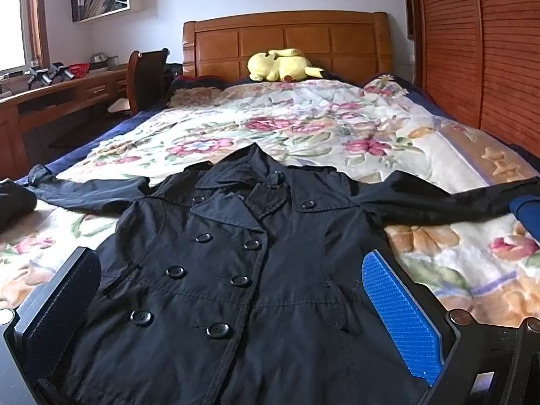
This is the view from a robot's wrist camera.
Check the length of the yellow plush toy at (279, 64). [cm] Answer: around 36.7cm
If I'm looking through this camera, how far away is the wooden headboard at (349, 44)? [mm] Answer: around 1796mm
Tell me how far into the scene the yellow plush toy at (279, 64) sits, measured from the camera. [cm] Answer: around 176.9cm
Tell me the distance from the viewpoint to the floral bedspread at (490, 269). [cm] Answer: around 31.0cm
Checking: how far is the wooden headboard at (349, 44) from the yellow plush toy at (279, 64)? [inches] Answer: around 19.7in
